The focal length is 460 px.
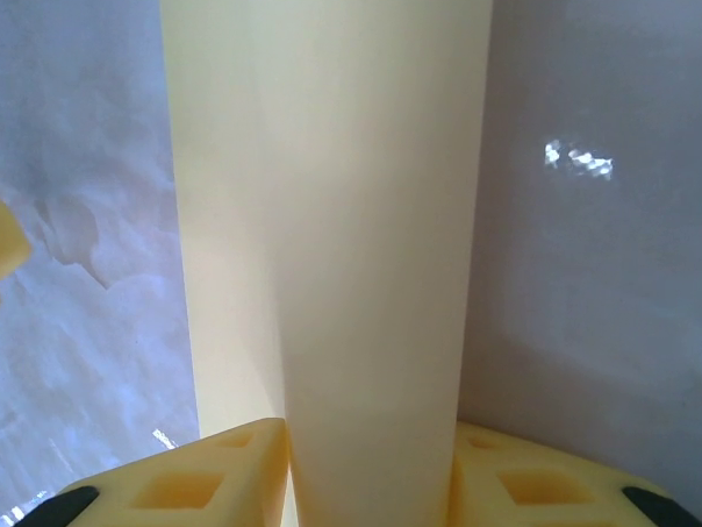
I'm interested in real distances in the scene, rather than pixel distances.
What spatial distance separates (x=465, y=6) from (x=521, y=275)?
4.1cm

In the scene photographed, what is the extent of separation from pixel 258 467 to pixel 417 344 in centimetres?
3.2

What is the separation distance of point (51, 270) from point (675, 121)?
0.615ft

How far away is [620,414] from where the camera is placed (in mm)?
71

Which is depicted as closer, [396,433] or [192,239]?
[396,433]

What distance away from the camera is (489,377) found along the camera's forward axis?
8.2cm

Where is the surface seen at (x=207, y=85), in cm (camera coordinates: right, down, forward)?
(-3.1, -3.8, 9.9)

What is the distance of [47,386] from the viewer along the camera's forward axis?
195 mm

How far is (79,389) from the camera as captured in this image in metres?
0.177

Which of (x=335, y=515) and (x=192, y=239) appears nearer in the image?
(x=335, y=515)

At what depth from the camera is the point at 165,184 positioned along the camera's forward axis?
0.120 m

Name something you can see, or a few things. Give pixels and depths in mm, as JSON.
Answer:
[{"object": "yellow sheet", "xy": [359, 215], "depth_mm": 65}]

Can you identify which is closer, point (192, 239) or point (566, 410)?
point (566, 410)

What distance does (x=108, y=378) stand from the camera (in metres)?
0.162

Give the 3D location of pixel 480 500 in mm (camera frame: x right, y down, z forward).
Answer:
(18, 32, 61)

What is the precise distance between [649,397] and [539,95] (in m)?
0.049

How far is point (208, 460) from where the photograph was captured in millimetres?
71

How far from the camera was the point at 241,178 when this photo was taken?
0.098 m
